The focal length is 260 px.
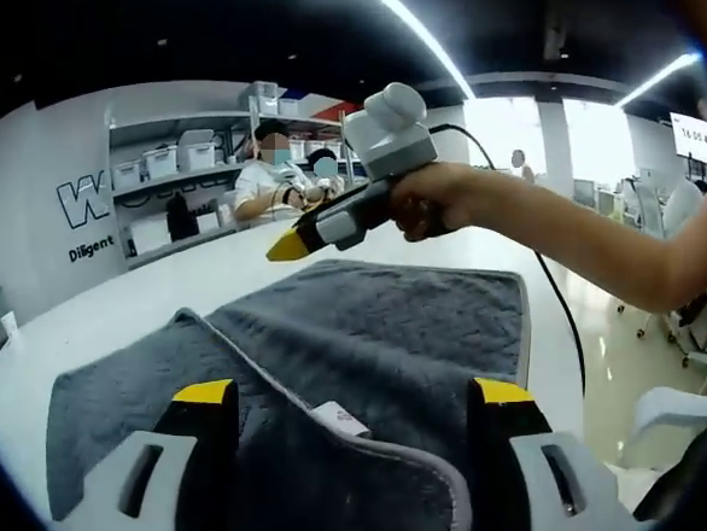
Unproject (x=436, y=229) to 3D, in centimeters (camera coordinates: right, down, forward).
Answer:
(7.7, -3.3, 22.8)

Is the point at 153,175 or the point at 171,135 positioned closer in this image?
the point at 153,175

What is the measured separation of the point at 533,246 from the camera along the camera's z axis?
0.17m

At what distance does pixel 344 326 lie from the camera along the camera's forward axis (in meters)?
0.23

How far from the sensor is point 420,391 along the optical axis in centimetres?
13.8

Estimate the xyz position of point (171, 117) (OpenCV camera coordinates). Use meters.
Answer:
(-1.573, -1.307, 1.524)

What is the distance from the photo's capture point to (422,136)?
0.615 feet

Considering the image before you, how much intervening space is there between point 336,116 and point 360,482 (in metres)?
4.91

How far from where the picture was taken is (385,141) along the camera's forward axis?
188mm

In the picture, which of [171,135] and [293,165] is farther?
[171,135]

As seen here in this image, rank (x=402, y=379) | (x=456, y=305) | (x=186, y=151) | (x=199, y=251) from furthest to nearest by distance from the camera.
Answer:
(x=186, y=151) → (x=199, y=251) → (x=456, y=305) → (x=402, y=379)

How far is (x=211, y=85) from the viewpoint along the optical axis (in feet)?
7.17

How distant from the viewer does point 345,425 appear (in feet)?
0.37

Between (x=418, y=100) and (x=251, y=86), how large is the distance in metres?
3.02

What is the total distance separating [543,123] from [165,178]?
241.05 inches

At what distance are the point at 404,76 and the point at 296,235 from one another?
4732 mm

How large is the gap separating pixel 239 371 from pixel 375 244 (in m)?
0.40

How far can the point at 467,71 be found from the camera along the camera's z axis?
3.30 m

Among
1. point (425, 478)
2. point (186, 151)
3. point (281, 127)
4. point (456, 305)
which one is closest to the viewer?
point (425, 478)

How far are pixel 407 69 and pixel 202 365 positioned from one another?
4.65 m

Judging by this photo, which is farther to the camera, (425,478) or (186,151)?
(186,151)

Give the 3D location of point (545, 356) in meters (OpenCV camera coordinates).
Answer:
(0.147, 0.068, 0.145)

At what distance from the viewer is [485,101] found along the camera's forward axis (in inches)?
161.59
